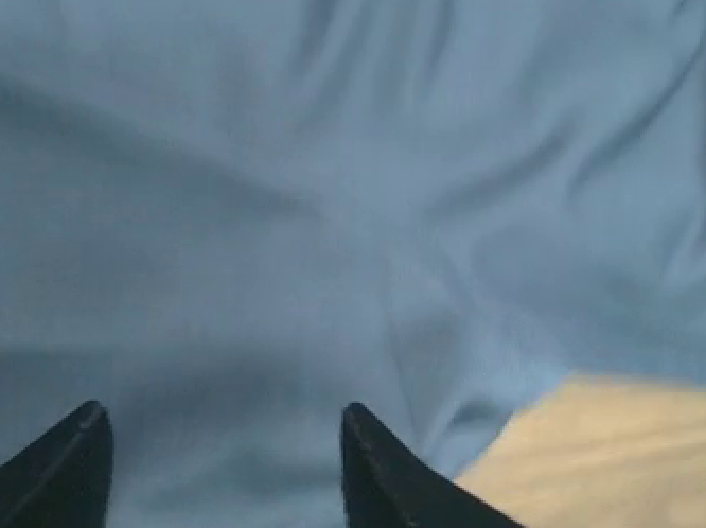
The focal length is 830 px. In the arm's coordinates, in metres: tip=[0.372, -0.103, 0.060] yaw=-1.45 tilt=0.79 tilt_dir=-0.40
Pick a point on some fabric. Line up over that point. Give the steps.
Fabric: pixel (246, 117)
Spot straight below the gripper: (146, 369)
Error right in the image ~ 0.027 m
Error up in the image ~ 0.055 m
Image right, in the arm's axes = (cos(yaw), sin(yaw)) = (cos(-1.45), sin(-1.45)) = (0.121, -0.993)
Image up, in the arm's axes = (-sin(yaw), cos(yaw)) = (0.993, 0.121)
Move = error right * image right + error up * image up = 0.027 * (0.121, -0.993) + 0.055 * (0.993, 0.121) = (0.058, -0.020) m
Target = tip + move = (0.372, -0.103) + (0.058, -0.020) = (0.430, -0.123) m
Length of the move = sqrt(0.058**2 + (-0.020)**2) = 0.061 m
Lined up to begin with (within 0.02 m)? 0.061 >= 0.02, so no
